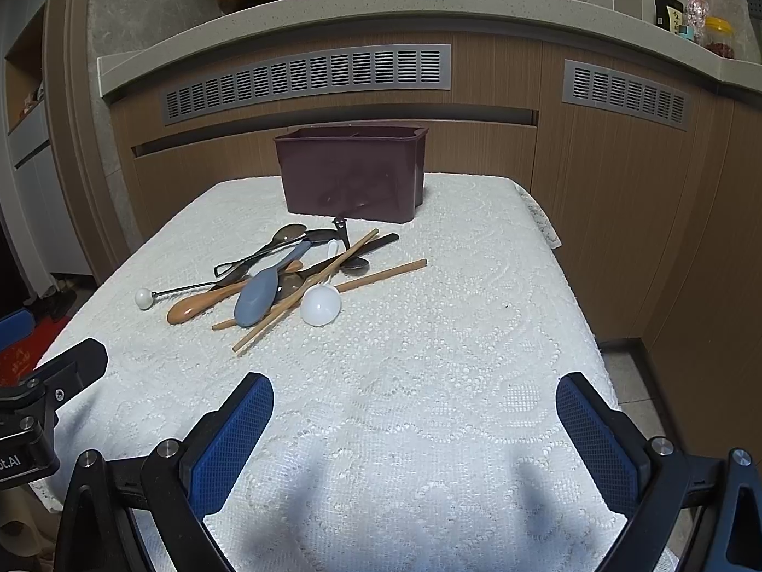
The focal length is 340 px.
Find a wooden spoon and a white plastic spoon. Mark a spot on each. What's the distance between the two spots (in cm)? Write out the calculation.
Wooden spoon: at (198, 305), depth ≈ 25.9 cm
White plastic spoon: at (321, 305), depth ≈ 26.7 cm
Offset in the image plane ≈ 12.0 cm
Depth offset = 26.7 - 25.9 = 0.8 cm
Straight-line distance = √(offset in the image plane² + depth offset²) = √(12.0² + 0.8²) = 12.0 cm
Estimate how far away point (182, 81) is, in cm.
47.1
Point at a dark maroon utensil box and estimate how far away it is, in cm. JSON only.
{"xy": [354, 173], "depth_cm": 37.8}
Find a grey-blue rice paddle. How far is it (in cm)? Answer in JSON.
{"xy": [258, 293], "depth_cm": 26.3}
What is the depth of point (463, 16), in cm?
41.2
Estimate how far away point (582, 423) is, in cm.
8.5
